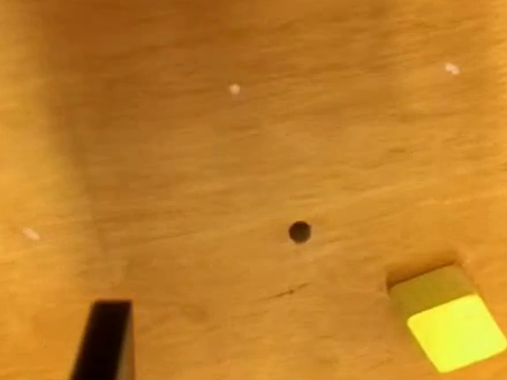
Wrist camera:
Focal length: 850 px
**Question:** Measure the width of the small yellow block from the image. [cm] Leave out the unit.
**Answer:** 3.0

